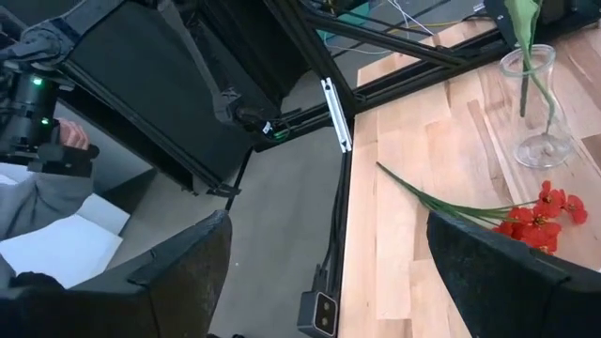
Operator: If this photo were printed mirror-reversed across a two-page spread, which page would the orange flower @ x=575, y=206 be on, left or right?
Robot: left
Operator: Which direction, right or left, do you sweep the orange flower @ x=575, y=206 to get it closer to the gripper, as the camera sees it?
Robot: left
